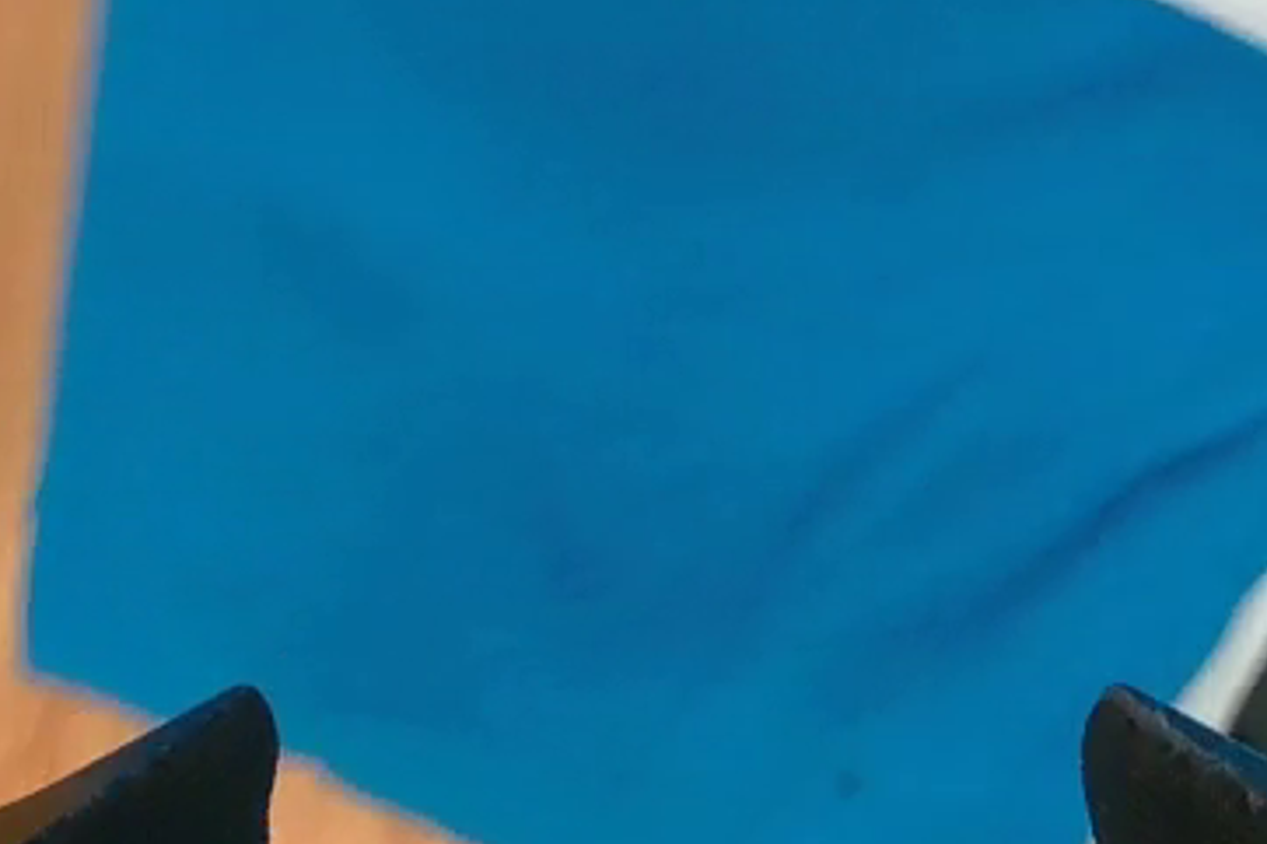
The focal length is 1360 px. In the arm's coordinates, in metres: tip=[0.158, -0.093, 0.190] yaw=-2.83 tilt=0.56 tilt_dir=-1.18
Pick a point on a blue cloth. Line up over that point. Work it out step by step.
Blue cloth: at (701, 334)
Spot straight below the gripper: (722, 435)
Error right in the image ≈ -0.004 m
Error up in the image ≈ 0.021 m
Image right, in the arm's axes = (cos(yaw), sin(yaw)) = (cos(-2.83), sin(-2.83)) = (-0.952, -0.307)
Image up, in the arm's axes = (-sin(yaw), cos(yaw)) = (0.307, -0.952)
Move = error right × image right + error up × image up = -0.004 × (-0.952, -0.307) + 0.021 × (0.307, -0.952) = (0.010, -0.019) m
Target = tip + move = (0.158, -0.093) + (0.010, -0.019) = (0.168, -0.112) m
Distance to move = √(0.010² + (-0.019)²) = 0.021 m
Lined up to begin with (within 0.02 m)? 0.021 ≥ 0.02, so no
